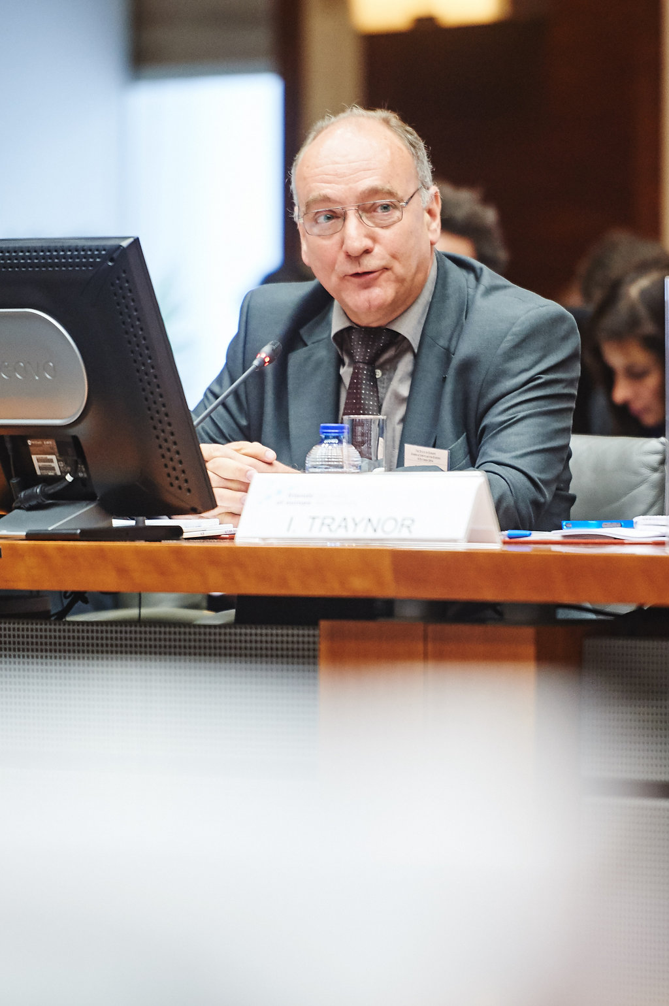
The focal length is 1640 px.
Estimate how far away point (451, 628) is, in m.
1.342
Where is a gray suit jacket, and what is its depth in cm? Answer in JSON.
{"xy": [451, 394], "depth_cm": 196.6}
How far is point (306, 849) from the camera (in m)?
1.330
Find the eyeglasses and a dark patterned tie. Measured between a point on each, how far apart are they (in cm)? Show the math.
Eyeglasses: pixel (363, 211), depth ≈ 202.1 cm
Dark patterned tie: pixel (365, 369), depth ≈ 205.6 cm
Gap in the image plane ≈ 19.2 cm
Depth gap = 205.6 - 202.1 = 3.5 cm
Straight-line distance = √(gap in the image plane² + depth gap²) = √(19.2² + 3.5²) = 19.5 cm
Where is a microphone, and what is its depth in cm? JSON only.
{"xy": [255, 366], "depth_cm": 173.0}
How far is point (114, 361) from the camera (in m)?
1.466
